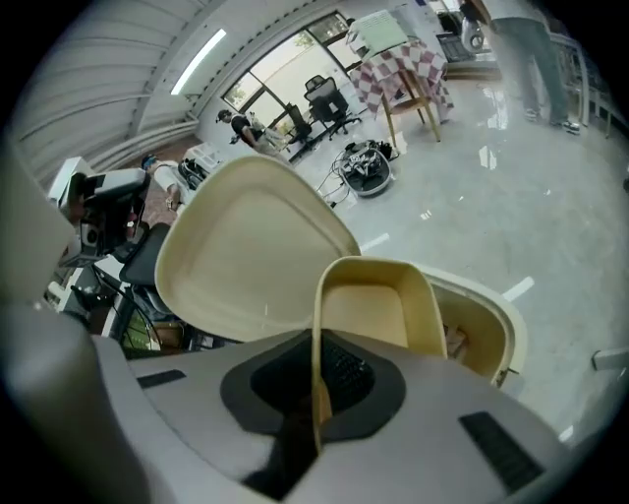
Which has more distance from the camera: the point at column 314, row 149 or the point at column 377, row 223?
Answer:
point at column 314, row 149
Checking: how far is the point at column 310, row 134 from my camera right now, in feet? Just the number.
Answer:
9.6
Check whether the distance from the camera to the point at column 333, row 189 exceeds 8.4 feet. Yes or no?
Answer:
No
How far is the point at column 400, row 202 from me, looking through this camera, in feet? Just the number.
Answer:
2.4
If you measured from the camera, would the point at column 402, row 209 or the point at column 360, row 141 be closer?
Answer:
point at column 402, row 209
